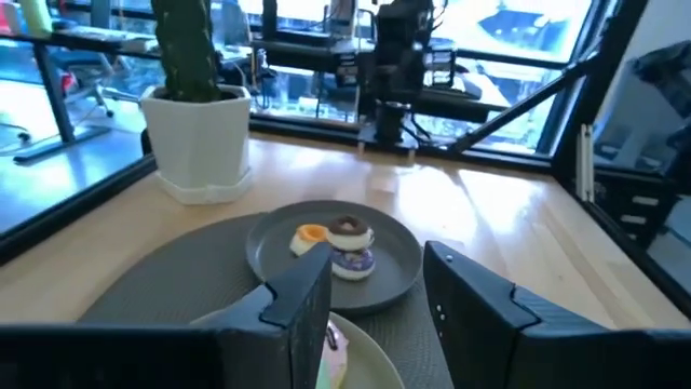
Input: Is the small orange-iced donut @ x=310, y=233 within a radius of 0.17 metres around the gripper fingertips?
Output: No
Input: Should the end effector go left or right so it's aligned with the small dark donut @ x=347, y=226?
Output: Left
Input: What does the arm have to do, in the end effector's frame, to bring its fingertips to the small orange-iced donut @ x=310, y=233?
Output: Left: 0.055 metres, down: 0.120 metres, forward: 0.269 metres
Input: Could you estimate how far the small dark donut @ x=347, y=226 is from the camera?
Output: 0.387 metres
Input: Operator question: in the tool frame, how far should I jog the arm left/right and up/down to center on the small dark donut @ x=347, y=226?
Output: Left: 0.013 metres, down: 0.105 metres
